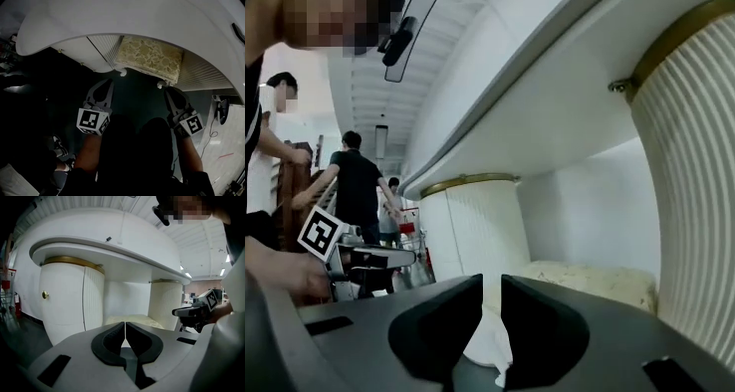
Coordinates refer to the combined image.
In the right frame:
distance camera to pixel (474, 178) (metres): 0.5
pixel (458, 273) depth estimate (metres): 0.4
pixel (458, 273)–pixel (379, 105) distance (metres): 2.6
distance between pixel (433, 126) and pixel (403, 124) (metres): 1.2
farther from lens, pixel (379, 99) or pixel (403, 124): pixel (403, 124)
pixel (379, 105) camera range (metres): 1.8
